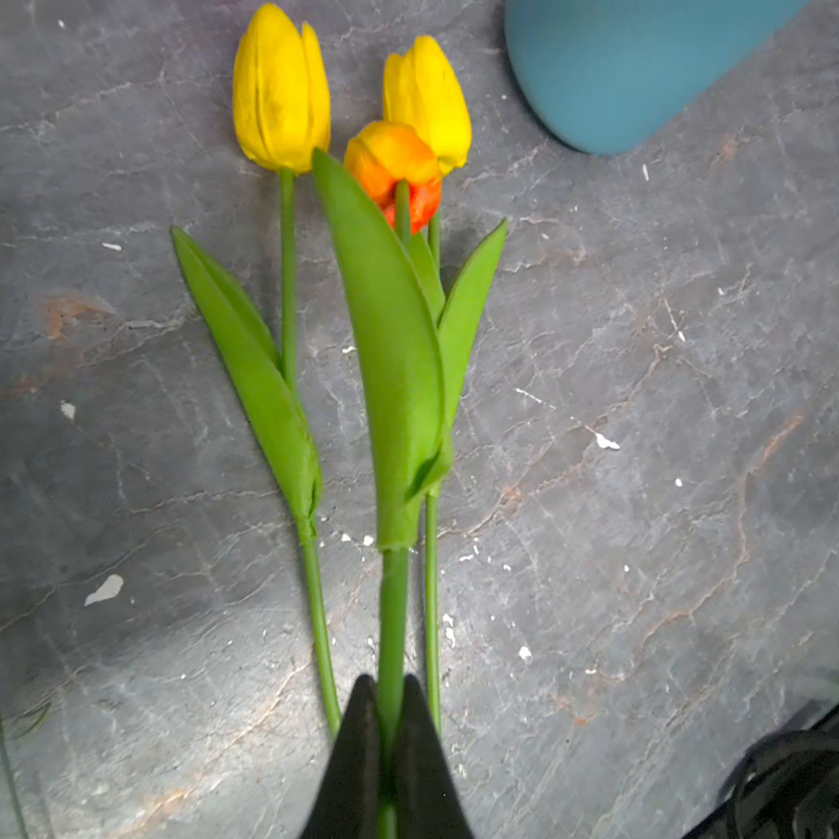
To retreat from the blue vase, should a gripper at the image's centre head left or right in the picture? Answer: Left
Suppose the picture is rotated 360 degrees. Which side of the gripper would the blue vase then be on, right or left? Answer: Right
